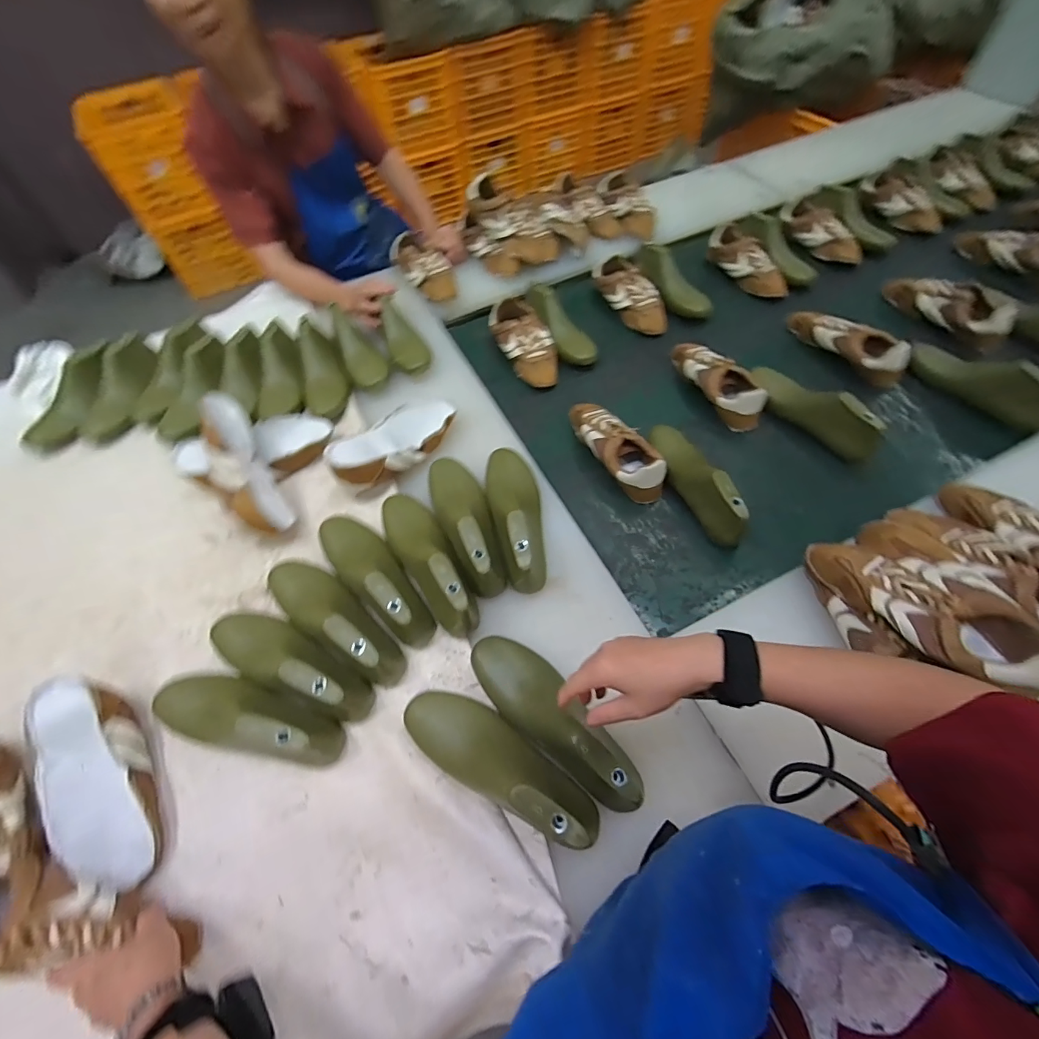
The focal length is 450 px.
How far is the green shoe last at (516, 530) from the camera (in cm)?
67.4
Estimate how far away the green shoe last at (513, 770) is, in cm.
50.1
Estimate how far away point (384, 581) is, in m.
0.596
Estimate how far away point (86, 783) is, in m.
0.479
